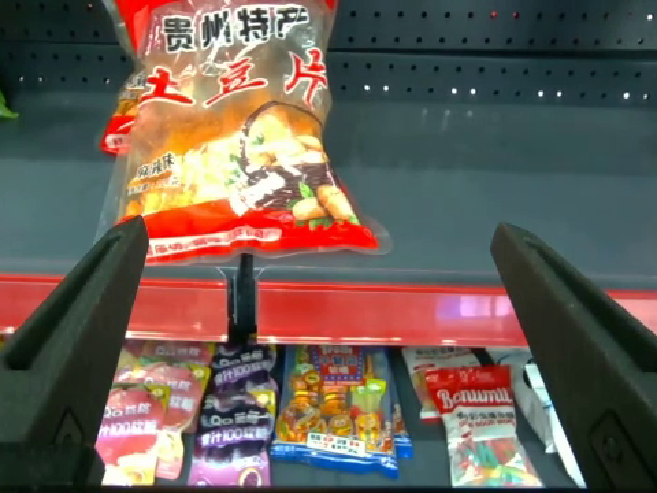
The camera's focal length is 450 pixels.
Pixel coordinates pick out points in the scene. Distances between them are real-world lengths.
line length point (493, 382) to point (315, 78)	54.8 cm
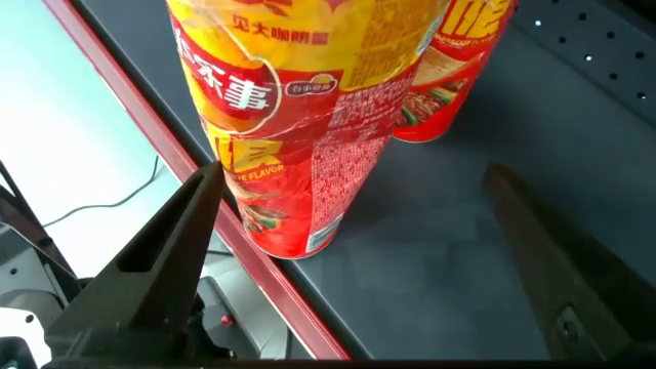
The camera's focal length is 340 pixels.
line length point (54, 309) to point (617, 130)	52.6 cm
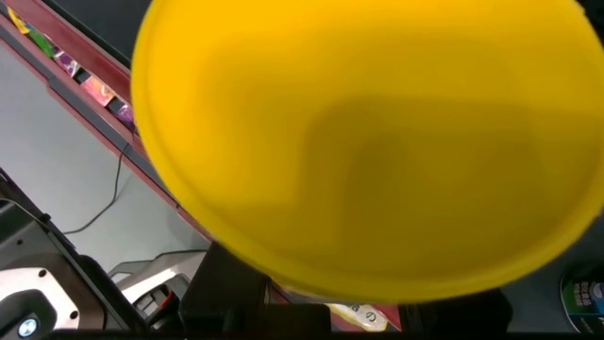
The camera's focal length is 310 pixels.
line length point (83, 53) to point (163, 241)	93.5 cm
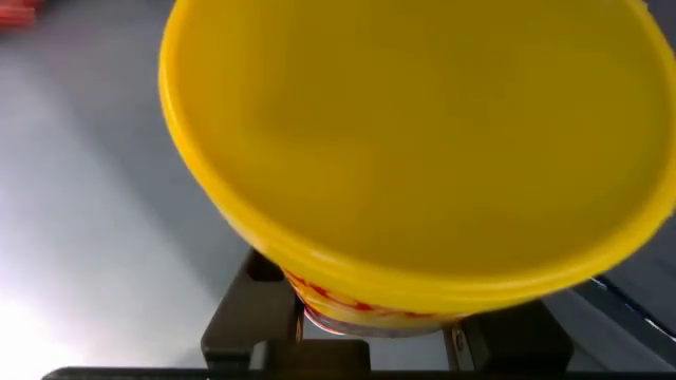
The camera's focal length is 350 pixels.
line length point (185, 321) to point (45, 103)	28.2 cm
